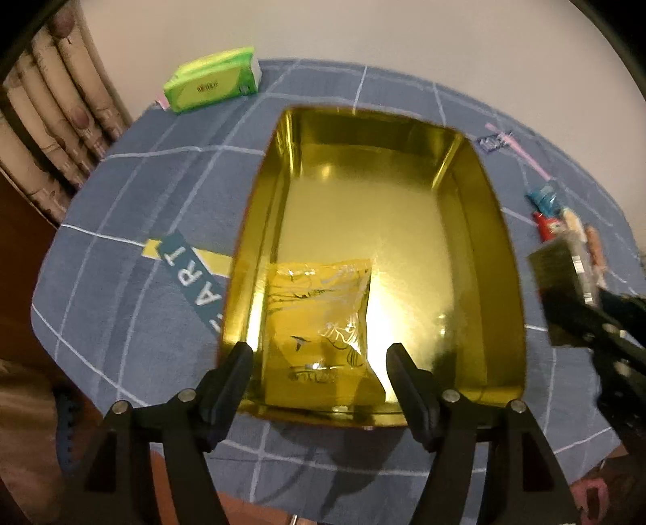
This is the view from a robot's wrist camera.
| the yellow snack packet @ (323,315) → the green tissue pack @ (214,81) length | 0.338 metres. |
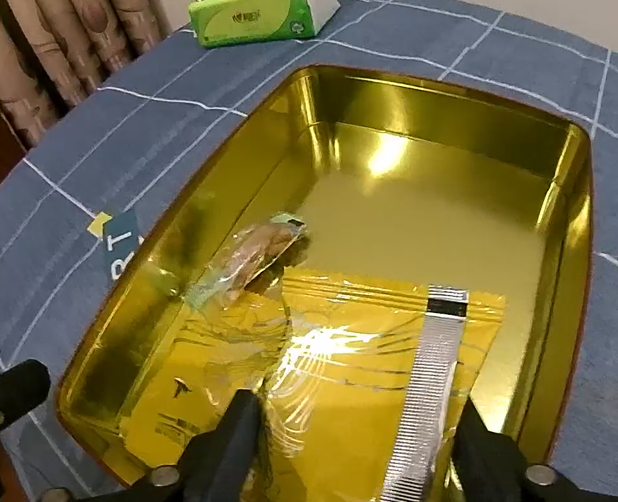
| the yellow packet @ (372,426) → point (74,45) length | 0.901 metres. |
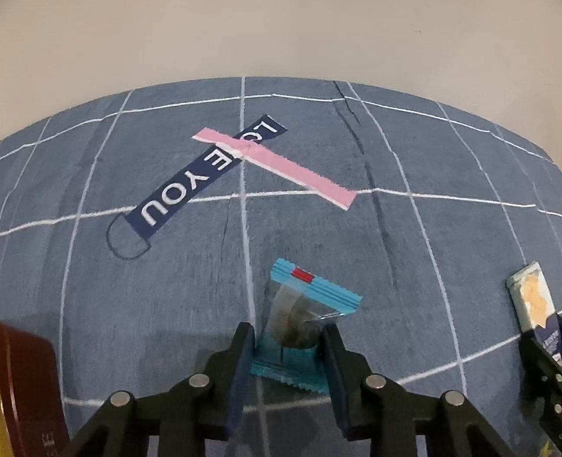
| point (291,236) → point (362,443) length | 0.127 metres. |
